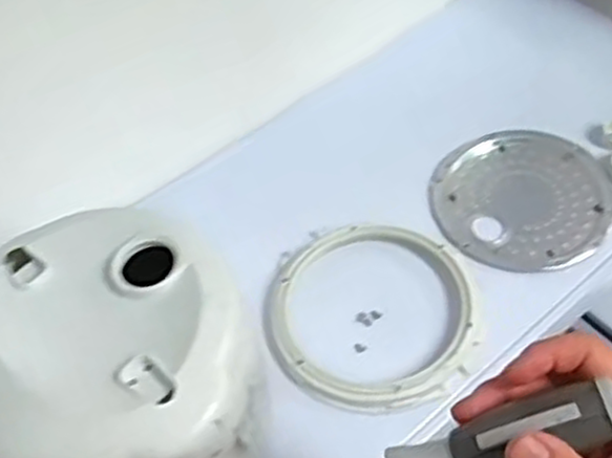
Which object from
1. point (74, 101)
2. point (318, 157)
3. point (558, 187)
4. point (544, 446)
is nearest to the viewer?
point (544, 446)

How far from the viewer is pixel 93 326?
525mm

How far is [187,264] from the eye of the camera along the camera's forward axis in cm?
54.1

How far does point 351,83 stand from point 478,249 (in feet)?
1.700

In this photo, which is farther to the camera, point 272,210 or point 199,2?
point 272,210

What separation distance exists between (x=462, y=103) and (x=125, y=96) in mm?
497

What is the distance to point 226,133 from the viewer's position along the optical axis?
1189 mm

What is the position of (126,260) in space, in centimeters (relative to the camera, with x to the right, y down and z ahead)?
(-12.5, 2.2, 55.8)

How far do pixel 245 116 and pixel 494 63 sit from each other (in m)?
0.382

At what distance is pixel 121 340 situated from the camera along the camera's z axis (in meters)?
0.518

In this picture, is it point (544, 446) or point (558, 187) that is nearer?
point (544, 446)

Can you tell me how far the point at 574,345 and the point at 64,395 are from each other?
12.05 inches

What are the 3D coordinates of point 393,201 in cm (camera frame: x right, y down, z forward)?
(14.2, -4.5, 127.3)

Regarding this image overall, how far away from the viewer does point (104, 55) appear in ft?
3.467

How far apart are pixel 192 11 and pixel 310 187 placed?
34.2 cm

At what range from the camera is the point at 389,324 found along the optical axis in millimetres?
742

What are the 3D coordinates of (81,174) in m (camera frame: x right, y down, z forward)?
(-0.301, -0.074, 1.068)

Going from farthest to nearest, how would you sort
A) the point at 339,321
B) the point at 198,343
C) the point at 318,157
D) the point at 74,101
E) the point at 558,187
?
the point at 318,157 > the point at 74,101 > the point at 558,187 > the point at 339,321 > the point at 198,343

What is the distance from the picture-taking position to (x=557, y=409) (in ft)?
1.159

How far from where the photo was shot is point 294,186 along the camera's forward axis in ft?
4.204

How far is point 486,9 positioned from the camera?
111.2cm

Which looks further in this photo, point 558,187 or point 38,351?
point 558,187

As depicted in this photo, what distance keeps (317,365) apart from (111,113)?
0.554 metres
